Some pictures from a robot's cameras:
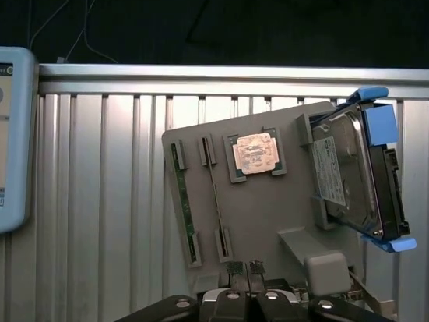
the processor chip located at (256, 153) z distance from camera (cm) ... 34.8
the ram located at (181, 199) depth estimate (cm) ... 34.4
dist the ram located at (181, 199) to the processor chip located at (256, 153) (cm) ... 9.8
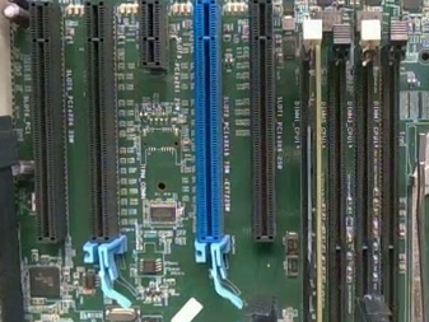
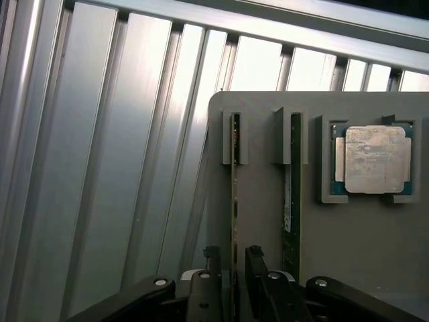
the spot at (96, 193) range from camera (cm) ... 18.9
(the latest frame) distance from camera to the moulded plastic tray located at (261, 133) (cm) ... 18.1
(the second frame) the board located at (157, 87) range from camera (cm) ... 19.9
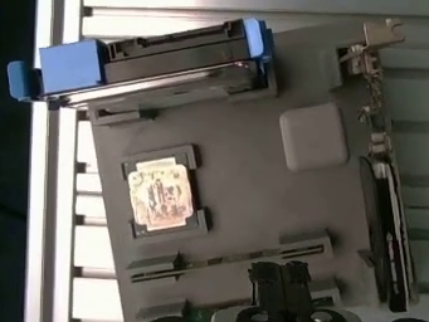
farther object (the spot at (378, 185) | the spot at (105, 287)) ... spot at (105, 287)
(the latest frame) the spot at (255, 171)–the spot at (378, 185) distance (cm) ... 10.1
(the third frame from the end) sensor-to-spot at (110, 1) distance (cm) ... 19.3
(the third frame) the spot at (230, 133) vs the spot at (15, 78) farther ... spot at (15, 78)
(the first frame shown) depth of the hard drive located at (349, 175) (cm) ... 24.3
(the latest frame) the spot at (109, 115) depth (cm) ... 33.8
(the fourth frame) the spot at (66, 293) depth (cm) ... 39.4
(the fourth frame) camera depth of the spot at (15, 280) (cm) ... 126.3
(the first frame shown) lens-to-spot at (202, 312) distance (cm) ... 10.1
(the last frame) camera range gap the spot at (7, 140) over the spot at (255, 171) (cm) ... 86.7
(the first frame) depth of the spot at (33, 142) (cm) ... 38.4
